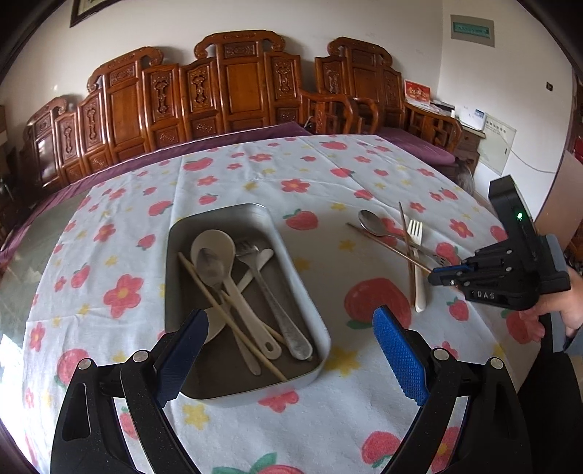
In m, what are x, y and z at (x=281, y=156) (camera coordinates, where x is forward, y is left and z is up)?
(0.522, 0.025, 0.225)

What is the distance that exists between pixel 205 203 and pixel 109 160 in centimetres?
115.0

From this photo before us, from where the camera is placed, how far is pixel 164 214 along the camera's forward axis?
350mm

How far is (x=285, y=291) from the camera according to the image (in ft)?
0.793

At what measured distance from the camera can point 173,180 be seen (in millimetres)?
448

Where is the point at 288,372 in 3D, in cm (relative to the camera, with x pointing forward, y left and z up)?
(17.8, 0.2, -11.1)

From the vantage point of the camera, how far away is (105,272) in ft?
0.827

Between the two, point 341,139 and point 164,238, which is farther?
point 341,139

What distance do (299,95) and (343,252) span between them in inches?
47.27

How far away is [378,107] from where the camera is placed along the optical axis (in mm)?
734

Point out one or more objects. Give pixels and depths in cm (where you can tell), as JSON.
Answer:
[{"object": "floral tablecloth", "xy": [255, 175], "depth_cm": 44.5}, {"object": "metal tray", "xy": [308, 321]}]

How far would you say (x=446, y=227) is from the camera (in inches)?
13.10

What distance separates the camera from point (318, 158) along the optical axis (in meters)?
0.516

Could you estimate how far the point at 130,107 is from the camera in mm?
824

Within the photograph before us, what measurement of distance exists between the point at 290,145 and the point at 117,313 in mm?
570

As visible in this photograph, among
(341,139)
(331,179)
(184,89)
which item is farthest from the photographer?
(184,89)

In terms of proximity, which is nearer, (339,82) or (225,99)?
(225,99)

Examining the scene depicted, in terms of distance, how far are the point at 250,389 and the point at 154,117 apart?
1.336 m
